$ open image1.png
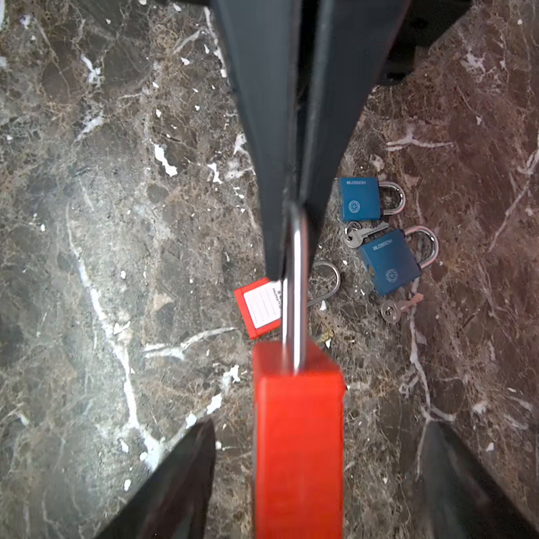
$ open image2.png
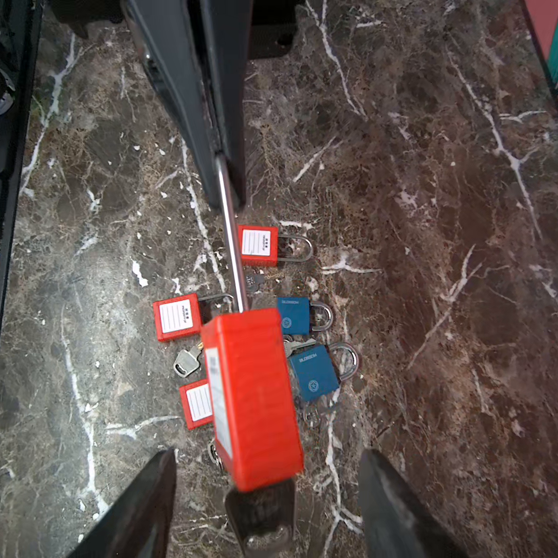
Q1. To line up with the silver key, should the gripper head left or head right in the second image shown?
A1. left

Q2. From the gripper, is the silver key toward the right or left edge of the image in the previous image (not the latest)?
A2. right

